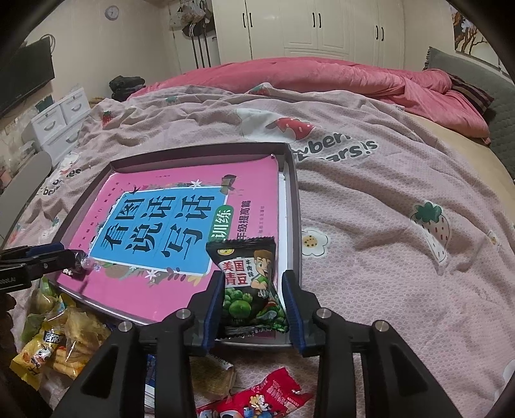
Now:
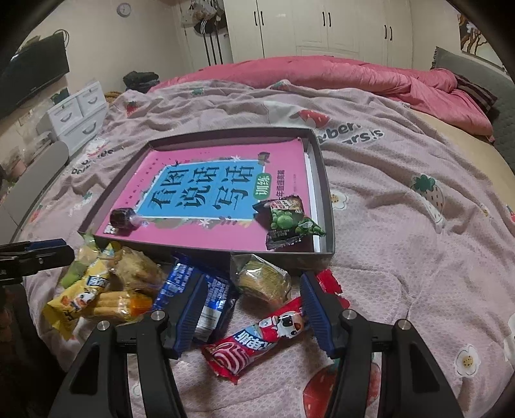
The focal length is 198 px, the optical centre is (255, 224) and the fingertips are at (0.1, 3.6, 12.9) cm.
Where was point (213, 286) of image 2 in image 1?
[152, 365]
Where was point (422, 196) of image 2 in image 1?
[424, 229]
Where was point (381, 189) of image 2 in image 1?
[373, 226]
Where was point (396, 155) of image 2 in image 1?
[393, 174]
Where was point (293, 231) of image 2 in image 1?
[248, 321]
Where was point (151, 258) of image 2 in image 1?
[97, 316]
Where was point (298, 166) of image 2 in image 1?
[268, 195]
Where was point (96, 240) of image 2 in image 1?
[50, 288]
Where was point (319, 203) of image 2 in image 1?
[289, 253]
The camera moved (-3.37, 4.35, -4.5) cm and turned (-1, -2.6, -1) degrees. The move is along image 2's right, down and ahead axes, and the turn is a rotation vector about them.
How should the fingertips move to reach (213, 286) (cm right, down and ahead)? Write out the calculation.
Match in image 1: (152, 365)
Lens distortion: too large to triangulate
Depth by eye ≈ 14.5 cm
Right of the camera ≈ -3.2 cm
Down from the camera ≈ 4.8 cm
From the fingertips = (right, down, depth) − fingertips = (-3.2, 4.8, 14.5) − (0.1, 3.6, 12.9) = (-3.3, 1.2, 1.6) cm
Between the fingers? maybe
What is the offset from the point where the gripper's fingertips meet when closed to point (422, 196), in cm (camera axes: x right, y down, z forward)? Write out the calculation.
Match in image 1: (424, 229)
Lens distortion: too large to triangulate
Depth by eye ≈ 19.0 cm
Right of the camera ≈ 22.1 cm
Down from the camera ≈ -3.8 cm
From the fingertips = (right, down, depth) − fingertips = (22.1, -3.8, 19.0) − (0.1, 3.6, 12.9) = (22.0, -7.4, 6.1) cm
Between the fingers? no
